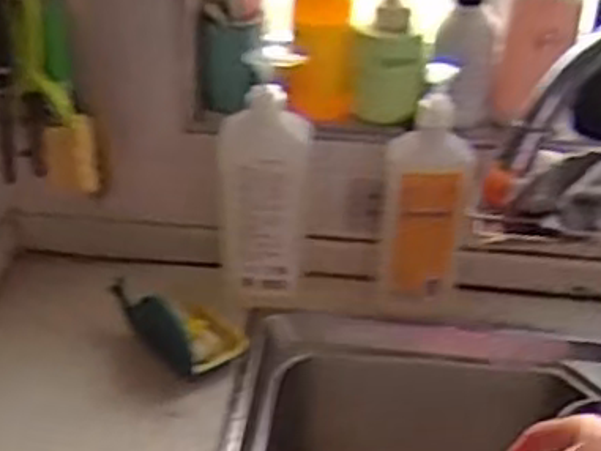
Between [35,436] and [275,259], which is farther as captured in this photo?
[275,259]

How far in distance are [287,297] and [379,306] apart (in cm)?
10.7

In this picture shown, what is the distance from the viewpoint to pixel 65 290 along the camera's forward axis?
1.081m

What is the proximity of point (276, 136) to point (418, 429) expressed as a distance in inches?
14.85

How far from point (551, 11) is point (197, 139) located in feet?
1.311

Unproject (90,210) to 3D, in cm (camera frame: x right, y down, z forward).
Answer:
(-24.8, -1.8, 113.6)

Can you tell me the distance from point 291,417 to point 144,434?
24.2cm

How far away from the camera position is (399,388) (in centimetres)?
111.0

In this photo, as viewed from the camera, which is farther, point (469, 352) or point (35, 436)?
point (469, 352)

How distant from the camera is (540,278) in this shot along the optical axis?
1.134 meters

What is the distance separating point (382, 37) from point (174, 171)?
278mm

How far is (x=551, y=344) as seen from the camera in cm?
106.7

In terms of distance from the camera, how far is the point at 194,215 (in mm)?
1163

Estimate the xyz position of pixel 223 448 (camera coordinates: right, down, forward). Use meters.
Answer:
(-0.073, 0.210, 0.899)

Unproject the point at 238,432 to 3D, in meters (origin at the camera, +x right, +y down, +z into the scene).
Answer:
(-0.059, 0.200, 0.923)

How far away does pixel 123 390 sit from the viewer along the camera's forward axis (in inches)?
38.57

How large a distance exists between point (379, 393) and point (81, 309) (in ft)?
1.150

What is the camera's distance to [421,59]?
106.3 cm

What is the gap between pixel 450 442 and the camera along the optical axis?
112.2 centimetres

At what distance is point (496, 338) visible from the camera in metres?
1.085
